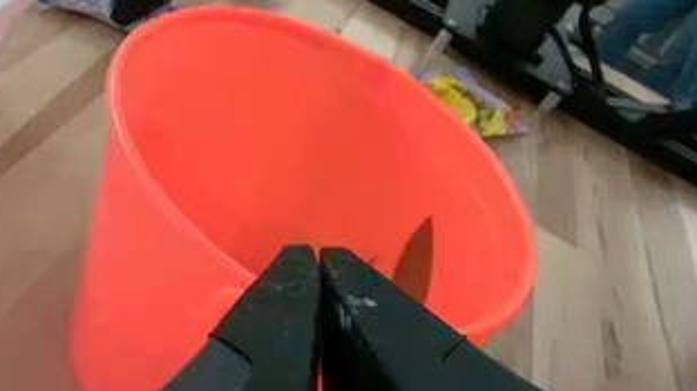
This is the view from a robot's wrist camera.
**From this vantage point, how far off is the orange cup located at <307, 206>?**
12.3 inches

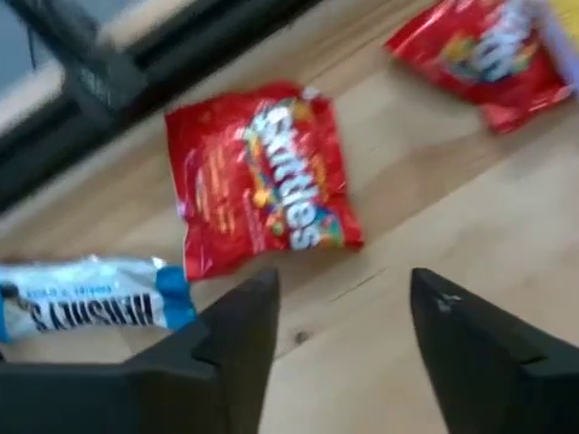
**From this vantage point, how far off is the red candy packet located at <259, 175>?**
6.0 inches

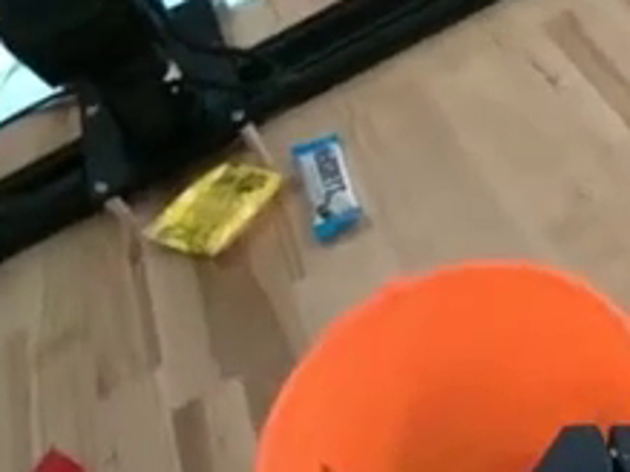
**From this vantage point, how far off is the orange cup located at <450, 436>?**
15.7 inches

